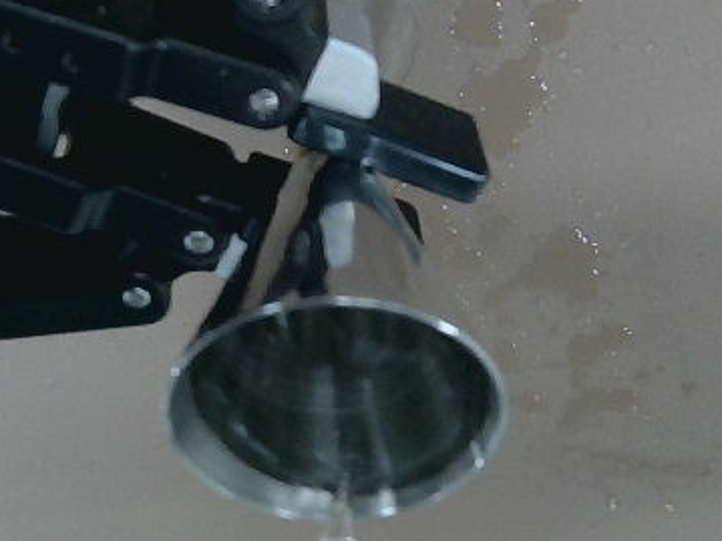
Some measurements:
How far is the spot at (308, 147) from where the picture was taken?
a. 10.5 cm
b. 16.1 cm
b.
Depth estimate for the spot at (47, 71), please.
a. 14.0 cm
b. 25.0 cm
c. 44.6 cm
a.
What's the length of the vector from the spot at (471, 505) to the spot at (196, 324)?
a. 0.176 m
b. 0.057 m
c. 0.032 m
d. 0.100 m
a.
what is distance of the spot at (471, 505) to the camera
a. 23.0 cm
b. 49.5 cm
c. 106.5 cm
b.
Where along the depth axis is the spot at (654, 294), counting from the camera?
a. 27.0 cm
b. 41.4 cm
b.
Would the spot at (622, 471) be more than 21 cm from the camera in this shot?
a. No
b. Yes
b.
